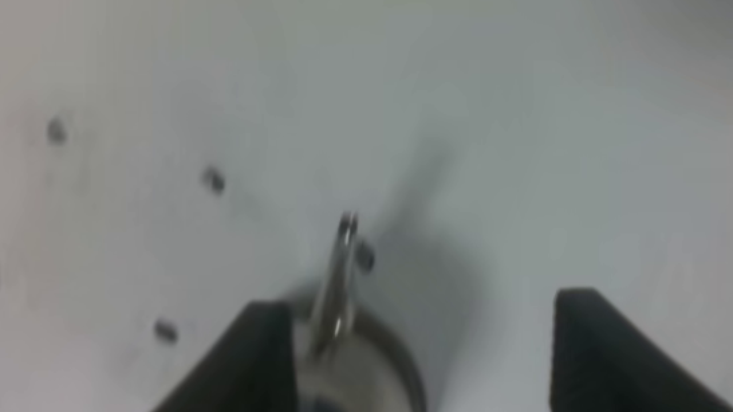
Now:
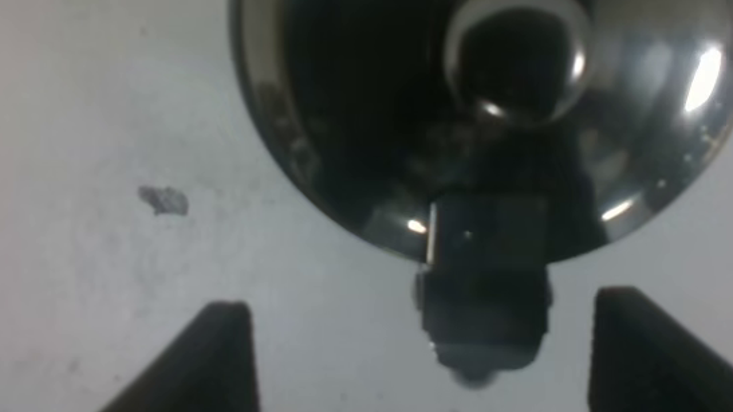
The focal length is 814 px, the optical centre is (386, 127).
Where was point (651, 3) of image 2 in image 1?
out of view
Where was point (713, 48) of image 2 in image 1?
out of view
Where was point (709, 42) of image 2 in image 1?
out of view
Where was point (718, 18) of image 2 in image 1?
out of view
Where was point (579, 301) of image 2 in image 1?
out of view
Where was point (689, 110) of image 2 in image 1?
out of view
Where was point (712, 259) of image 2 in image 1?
out of view
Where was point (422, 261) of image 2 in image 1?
on the gripper
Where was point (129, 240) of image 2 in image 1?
out of view
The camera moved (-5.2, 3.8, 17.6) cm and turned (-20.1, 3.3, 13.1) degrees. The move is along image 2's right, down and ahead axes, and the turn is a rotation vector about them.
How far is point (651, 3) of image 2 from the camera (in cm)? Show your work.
Same point in image 1: out of view, so can't triangulate
Depth by eye ≈ 10.2 cm
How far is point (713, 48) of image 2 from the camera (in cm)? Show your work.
Same point in image 1: out of view, so can't triangulate
Depth by eye ≈ 10.6 cm
